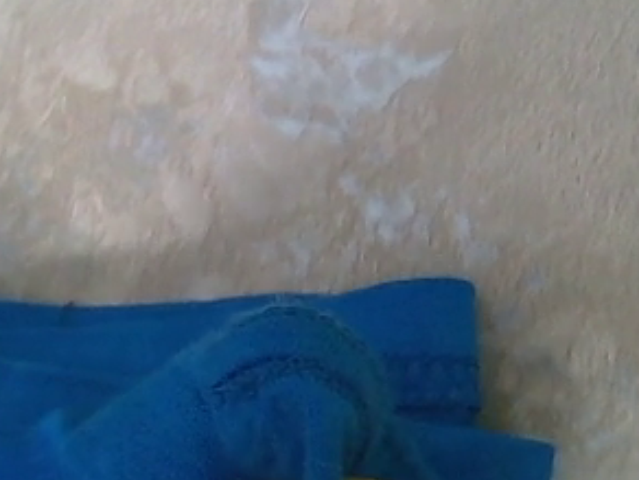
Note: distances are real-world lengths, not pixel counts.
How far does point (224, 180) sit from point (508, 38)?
0.05 meters

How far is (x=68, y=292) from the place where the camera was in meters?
0.16

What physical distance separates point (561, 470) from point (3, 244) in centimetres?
11.1

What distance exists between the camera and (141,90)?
15.0 cm

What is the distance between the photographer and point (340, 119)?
13.3 cm

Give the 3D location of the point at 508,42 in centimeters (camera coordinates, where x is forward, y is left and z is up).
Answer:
(12.0, -2.7, 2.8)

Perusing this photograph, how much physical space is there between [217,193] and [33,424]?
4.8 centimetres

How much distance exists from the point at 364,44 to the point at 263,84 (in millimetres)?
19

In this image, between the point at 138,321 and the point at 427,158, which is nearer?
the point at 427,158

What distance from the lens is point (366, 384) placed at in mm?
100

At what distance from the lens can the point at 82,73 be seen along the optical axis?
0.509ft

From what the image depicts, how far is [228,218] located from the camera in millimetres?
144

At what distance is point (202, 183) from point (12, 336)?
43 mm

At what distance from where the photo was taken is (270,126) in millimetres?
139

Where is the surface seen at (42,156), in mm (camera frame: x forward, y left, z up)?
(161, 52, 16)

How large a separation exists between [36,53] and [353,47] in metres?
0.07

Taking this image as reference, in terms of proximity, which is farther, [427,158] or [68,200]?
[68,200]

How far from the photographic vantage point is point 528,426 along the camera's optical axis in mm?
125

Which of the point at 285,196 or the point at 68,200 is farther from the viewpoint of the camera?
the point at 68,200

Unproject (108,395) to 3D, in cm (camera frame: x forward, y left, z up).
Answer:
(13.7, 3.4, -2.5)

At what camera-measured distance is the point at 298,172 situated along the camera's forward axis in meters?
0.14
